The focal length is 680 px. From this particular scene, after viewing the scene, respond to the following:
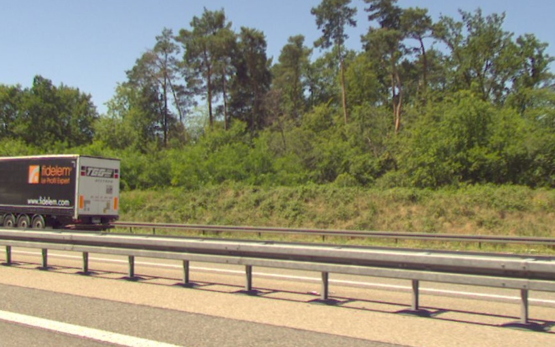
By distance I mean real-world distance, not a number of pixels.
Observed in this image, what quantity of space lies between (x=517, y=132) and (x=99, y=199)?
3242 cm

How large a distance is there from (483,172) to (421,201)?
43.3 ft

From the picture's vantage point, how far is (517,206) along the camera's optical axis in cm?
3621

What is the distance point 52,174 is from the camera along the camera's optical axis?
3248 cm

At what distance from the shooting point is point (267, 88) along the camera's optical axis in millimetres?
78111

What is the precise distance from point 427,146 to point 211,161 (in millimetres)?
16743

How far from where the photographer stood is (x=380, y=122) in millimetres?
58566

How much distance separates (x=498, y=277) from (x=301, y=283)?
14.9 ft

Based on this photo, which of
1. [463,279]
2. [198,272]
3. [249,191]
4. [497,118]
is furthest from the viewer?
[497,118]

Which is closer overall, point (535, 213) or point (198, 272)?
point (198, 272)

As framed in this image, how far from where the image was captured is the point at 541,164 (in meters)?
49.3

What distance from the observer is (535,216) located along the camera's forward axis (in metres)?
35.2

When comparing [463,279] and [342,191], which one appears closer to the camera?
[463,279]

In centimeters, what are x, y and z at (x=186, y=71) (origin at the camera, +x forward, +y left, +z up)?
(6911, 940, 1011)

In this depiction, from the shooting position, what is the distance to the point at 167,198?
1904 inches

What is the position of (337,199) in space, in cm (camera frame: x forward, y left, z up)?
(4141, -354, -152)

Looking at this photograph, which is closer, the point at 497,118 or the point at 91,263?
the point at 91,263

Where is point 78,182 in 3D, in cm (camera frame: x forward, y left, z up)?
(3110, 932, -39)

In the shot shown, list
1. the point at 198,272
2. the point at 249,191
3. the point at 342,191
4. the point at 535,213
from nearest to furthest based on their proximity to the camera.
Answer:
the point at 198,272 < the point at 535,213 < the point at 342,191 < the point at 249,191

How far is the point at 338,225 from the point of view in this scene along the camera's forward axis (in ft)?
128

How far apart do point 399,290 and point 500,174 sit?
4056 cm

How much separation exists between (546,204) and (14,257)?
89.9 ft

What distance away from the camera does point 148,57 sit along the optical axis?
66.4m
